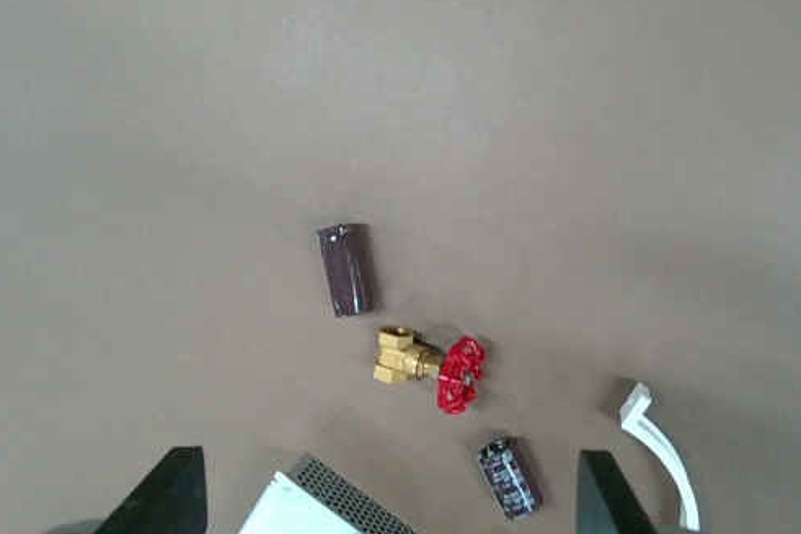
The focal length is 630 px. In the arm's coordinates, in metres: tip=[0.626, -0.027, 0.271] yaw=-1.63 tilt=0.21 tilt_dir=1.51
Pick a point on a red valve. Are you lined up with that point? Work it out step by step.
Red valve: at (460, 371)
Going straight down, the gripper lands at: (501, 299)
Gap right in the image: about -0.021 m
Gap up in the image: about -0.039 m
Image right, in the arm's axes = (cos(yaw), sin(yaw)) = (cos(-1.63), sin(-1.63)) = (-0.059, -0.998)
Image up, in the arm's axes = (-sin(yaw), cos(yaw)) = (0.998, -0.059)
Move = gap right * image right + gap up * image up = -0.021 * (-0.059, -0.998) + (-0.039) * (0.998, -0.059) = (-0.038, 0.023) m
Goal = tip + move = (0.626, -0.027) + (-0.038, 0.023) = (0.588, -0.004) m
Distance to move = sqrt((-0.038)^2 + 0.023^2) = 0.044 m
Lined up (within 0.02 m)? 0.044 >= 0.02, so no
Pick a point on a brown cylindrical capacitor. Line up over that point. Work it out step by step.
Brown cylindrical capacitor: at (345, 244)
Going straight down, the gripper lands at: (501, 299)
Gap right in the image: about -0.101 m
Gap up in the image: about 0.039 m
Image right, in the arm's axes = (cos(yaw), sin(yaw)) = (cos(-1.63), sin(-1.63)) = (-0.059, -0.998)
Image up, in the arm's axes = (-sin(yaw), cos(yaw)) = (0.998, -0.059)
Move = gap right * image right + gap up * image up = -0.101 * (-0.059, -0.998) + 0.039 * (0.998, -0.059) = (0.045, 0.098) m
Goal = tip + move = (0.626, -0.027) + (0.045, 0.098) = (0.671, 0.071) m
Distance to move = sqrt(0.045^2 + 0.098^2) = 0.108 m
Lined up to begin with (within 0.02 m)? 0.108 >= 0.02, so no
